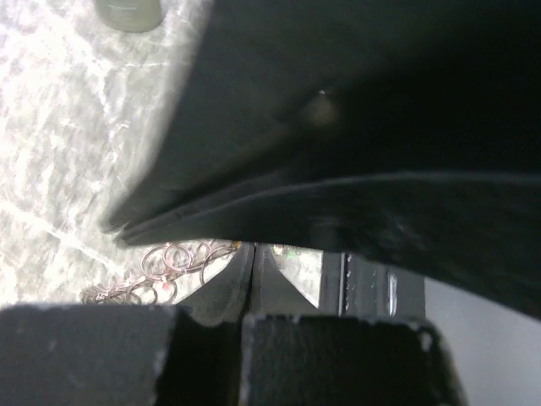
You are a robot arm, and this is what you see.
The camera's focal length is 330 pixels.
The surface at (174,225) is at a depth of 76 millimeters.
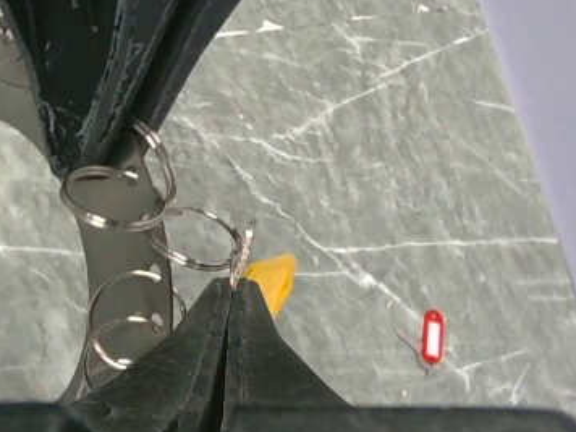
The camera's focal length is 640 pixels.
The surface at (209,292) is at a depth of 135 millimeters.
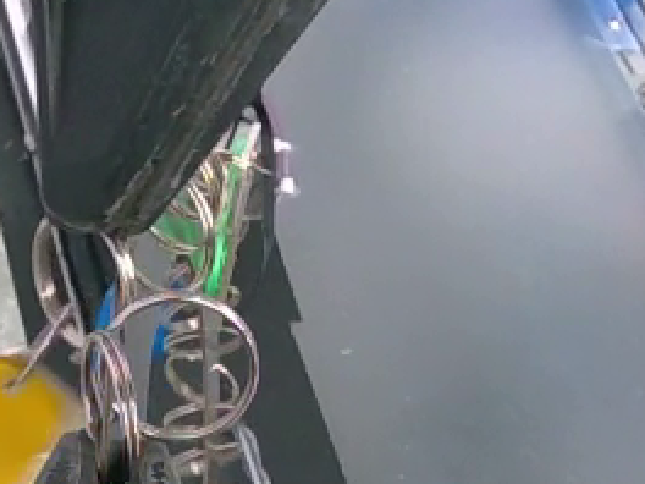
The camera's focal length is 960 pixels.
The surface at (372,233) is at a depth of 607 millimeters.
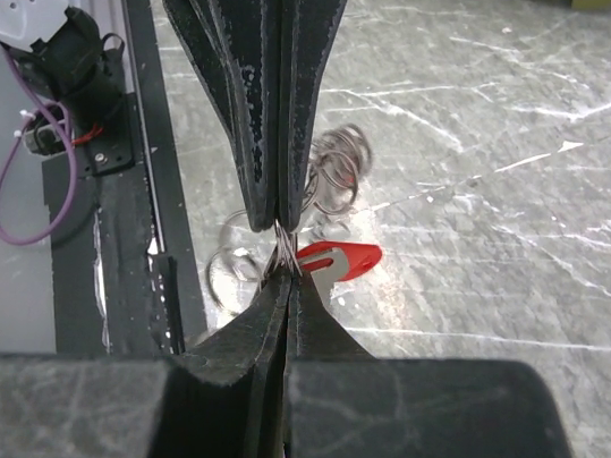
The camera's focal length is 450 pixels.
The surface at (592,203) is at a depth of 440 millimeters.
